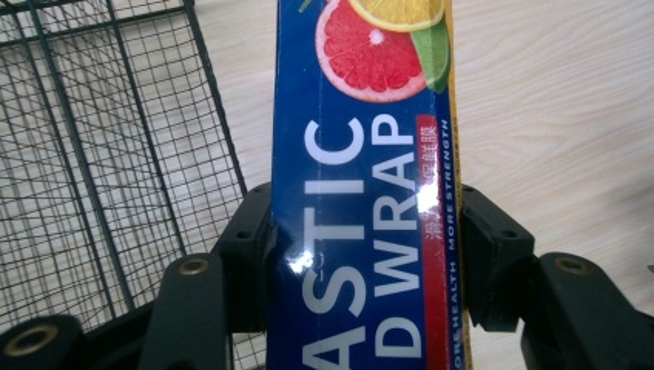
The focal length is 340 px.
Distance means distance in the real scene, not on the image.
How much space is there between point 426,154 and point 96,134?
31.9 cm

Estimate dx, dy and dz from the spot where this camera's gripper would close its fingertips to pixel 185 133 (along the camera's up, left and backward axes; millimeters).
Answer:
(54, 141, -199)

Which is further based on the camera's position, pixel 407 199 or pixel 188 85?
pixel 188 85

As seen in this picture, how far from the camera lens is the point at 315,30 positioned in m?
0.091

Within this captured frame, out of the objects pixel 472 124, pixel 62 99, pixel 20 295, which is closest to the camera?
pixel 62 99

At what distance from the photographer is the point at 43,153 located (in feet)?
0.963

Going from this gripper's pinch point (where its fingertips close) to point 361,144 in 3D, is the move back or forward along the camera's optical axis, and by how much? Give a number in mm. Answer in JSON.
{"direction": "back", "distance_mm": 27}

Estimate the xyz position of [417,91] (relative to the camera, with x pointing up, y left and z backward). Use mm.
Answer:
(24, -24, -86)

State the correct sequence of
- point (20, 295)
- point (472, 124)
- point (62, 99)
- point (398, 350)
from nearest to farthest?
1. point (398, 350)
2. point (62, 99)
3. point (20, 295)
4. point (472, 124)

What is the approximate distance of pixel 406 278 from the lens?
7.8 centimetres

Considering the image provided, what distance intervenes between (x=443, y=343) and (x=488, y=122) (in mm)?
344

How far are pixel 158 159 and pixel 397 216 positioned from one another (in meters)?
0.285

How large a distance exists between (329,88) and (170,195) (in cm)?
26.3

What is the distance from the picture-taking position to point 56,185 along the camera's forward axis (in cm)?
29.4

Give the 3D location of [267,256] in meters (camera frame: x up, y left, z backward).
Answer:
(-0.017, 0.014, -0.078)

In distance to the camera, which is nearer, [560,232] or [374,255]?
[374,255]

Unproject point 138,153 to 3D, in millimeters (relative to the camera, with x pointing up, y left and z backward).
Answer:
(28, 171, -304)

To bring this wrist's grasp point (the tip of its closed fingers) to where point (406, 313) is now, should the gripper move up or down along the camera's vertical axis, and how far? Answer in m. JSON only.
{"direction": "down", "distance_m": 0.023}

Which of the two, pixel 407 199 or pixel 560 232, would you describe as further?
pixel 560 232

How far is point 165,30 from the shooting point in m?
0.312

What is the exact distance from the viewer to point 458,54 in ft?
1.192

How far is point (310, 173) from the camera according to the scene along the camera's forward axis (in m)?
0.085

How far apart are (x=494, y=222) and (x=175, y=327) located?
0.069 metres

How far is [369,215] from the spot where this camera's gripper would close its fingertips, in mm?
31

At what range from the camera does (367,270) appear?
0.260ft

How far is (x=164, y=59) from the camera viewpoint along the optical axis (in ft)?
1.019

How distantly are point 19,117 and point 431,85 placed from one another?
363 millimetres
